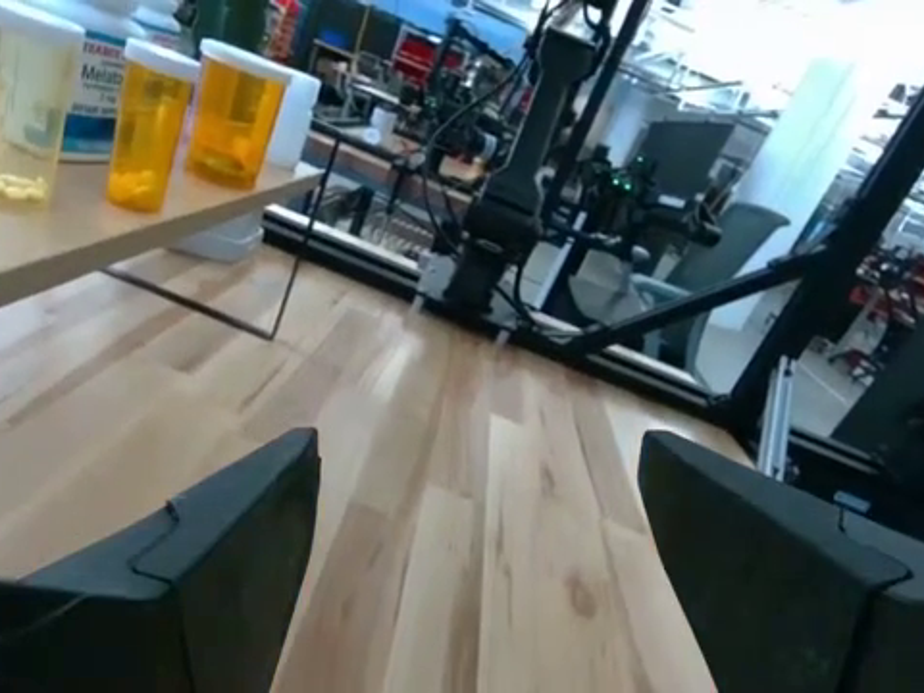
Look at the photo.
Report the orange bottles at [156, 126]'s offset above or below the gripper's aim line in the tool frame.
It's 5.6 centimeters up.
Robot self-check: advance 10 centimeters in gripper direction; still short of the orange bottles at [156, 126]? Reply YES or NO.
YES
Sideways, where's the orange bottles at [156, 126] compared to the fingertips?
For the orange bottles at [156, 126]: 11.8 centimeters left.
